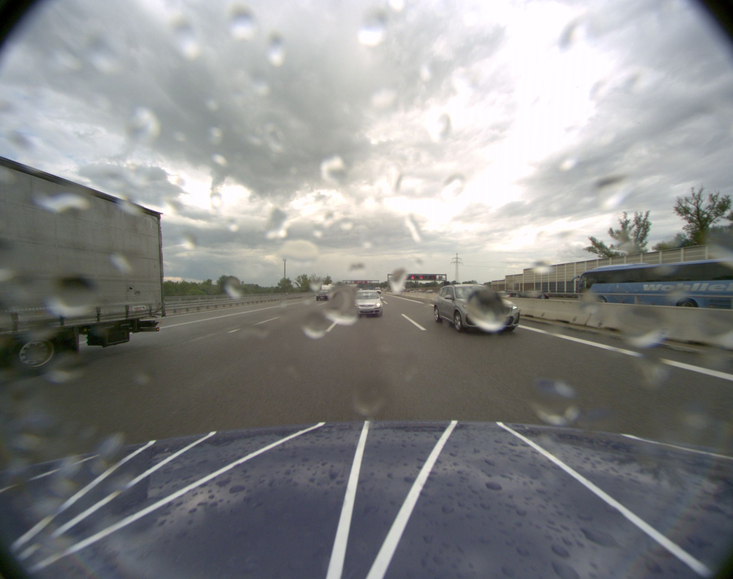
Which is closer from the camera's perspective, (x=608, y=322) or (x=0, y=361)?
(x=0, y=361)

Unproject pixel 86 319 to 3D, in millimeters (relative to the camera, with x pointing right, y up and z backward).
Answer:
(-6262, -612, -5719)

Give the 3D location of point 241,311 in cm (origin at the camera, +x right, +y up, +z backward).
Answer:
(-1034, -157, -2100)

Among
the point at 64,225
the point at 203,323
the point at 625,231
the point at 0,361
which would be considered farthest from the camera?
the point at 625,231

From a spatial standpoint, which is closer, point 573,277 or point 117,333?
point 117,333

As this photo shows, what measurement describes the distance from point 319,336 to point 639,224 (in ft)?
236

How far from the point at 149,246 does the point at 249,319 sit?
27.5 ft

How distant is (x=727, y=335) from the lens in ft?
17.4

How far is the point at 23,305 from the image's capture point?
4655 mm

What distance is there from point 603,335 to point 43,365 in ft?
44.9

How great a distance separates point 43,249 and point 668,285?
30.1 m

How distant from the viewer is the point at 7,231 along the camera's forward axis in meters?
4.52

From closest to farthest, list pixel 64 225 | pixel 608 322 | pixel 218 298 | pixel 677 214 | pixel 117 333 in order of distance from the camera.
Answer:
pixel 64 225, pixel 117 333, pixel 608 322, pixel 218 298, pixel 677 214

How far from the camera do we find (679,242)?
3717 centimetres

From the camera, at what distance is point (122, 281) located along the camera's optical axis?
6591mm

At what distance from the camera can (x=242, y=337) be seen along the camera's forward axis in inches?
367

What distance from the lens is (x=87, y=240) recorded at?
229 inches

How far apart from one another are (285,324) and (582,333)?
467 inches

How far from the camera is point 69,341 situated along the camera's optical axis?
5491mm

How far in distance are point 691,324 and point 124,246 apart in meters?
14.0

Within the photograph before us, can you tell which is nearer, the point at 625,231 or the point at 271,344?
the point at 271,344

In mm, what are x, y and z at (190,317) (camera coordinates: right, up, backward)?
(-11827, -1662, -17168)

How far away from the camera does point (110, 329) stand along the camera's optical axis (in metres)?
6.76
